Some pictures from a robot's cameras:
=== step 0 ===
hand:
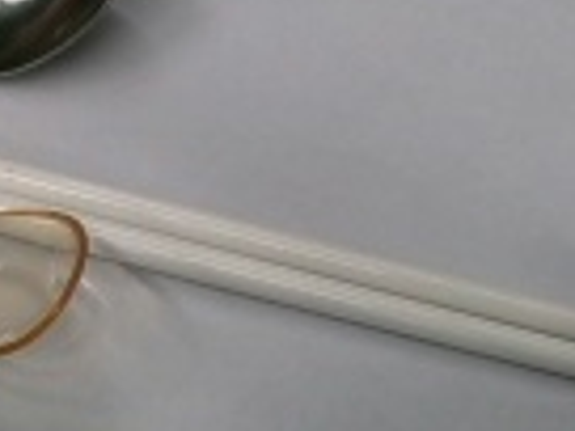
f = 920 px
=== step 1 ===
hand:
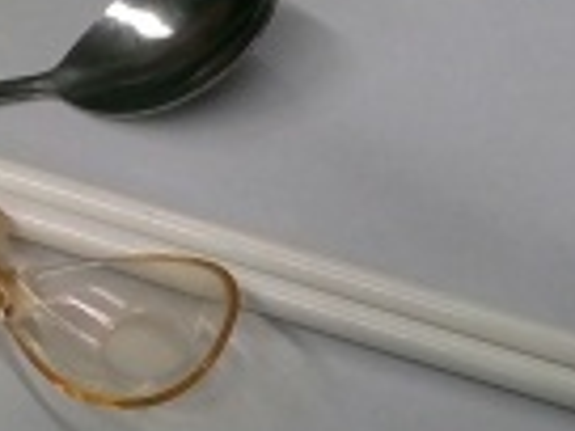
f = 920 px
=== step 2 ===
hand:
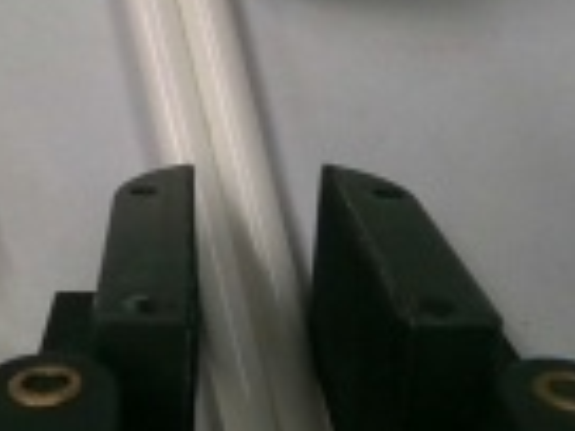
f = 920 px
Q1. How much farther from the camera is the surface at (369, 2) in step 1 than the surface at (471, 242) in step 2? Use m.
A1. 0.081

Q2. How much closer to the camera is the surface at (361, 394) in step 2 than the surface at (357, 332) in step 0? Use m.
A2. 0.068

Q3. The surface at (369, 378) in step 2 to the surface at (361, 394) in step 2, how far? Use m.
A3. 0.002

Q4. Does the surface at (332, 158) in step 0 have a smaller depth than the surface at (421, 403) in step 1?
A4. no

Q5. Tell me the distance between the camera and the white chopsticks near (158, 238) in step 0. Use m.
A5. 0.152

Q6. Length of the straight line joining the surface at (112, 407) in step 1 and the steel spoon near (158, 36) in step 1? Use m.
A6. 0.072

